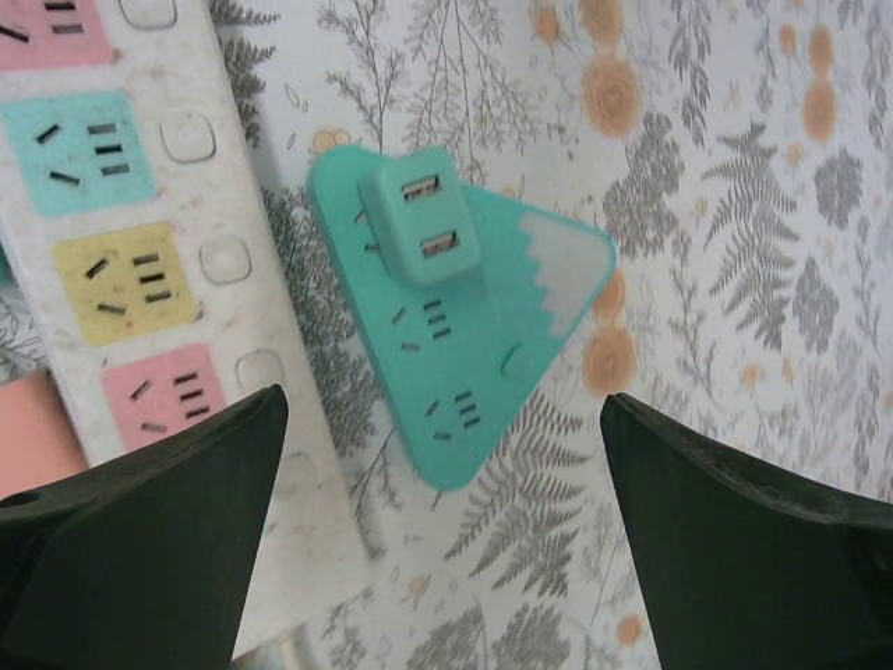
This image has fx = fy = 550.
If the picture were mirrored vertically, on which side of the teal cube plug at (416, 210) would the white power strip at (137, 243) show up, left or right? Left.
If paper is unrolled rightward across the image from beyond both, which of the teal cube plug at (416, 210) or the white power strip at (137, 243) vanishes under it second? The teal cube plug.
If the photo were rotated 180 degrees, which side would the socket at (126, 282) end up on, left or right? Right.
